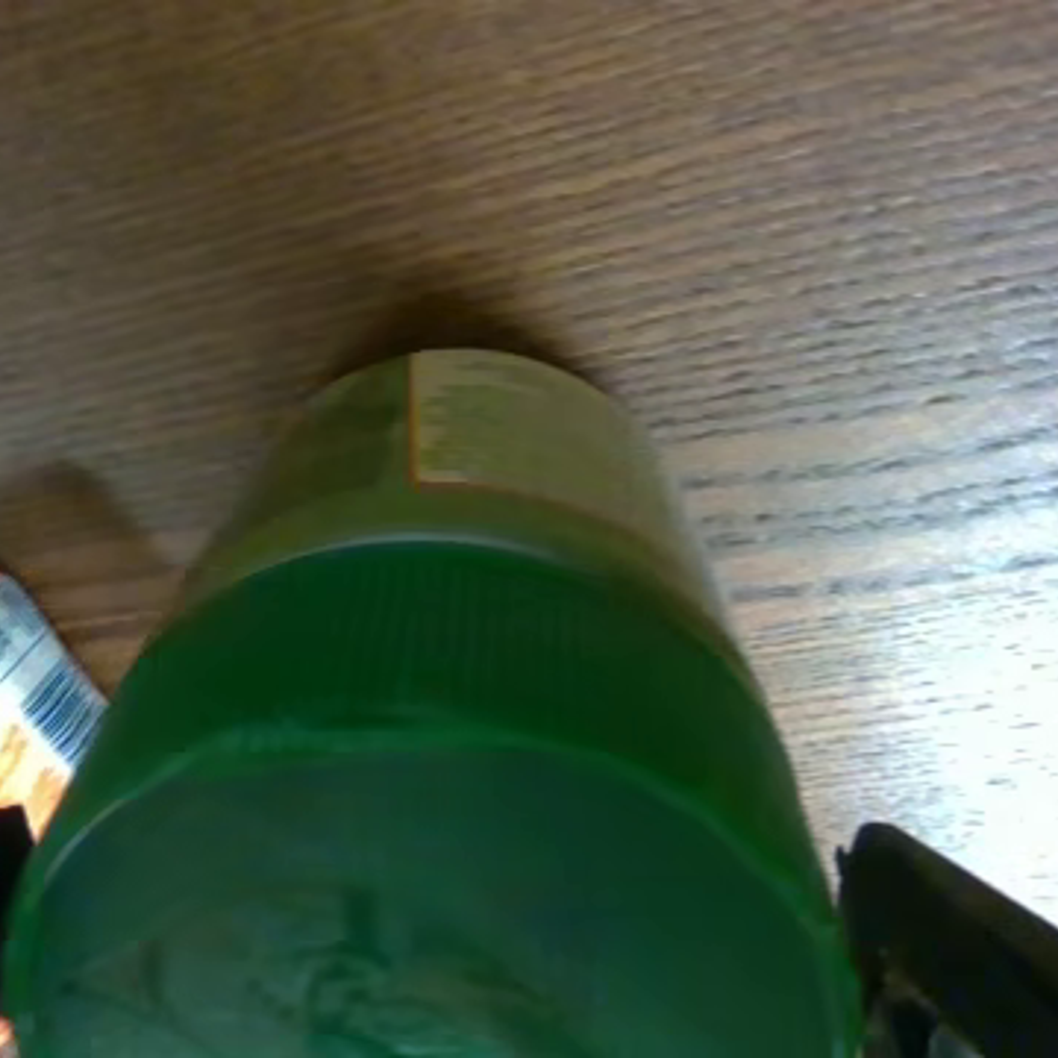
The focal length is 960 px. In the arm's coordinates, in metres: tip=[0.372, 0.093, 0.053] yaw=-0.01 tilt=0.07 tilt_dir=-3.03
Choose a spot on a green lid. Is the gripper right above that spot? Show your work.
Green lid: pixel (451, 677)
Where the gripper would land: (442, 575)
Offset right in the image ≈ 0.004 m
Offset up in the image ≈ 0.032 m, ignoring height (the point only appears below the landing spot because of the viewpoint)
Image right, in the arm's axes = (cos(yaw), sin(yaw)) = (cos(-0.01), sin(-0.01)) = (1.000, -0.010)
Image up, in the arm's axes = (-sin(yaw), cos(yaw)) = (0.010, 1.000)
Move = offset right · image right + offset up · image up = 0.004 · (1.000, -0.010) + 0.032 · (0.010, 1.000) = (0.004, 0.032) m
Goal = tip + move = (0.372, 0.093) + (0.004, 0.032) = (0.376, 0.125) m
Distance to move = √(0.004² + 0.032²) = 0.032 m
Lined up (within 0.02 m)? 0.032 ≥ 0.02, so no
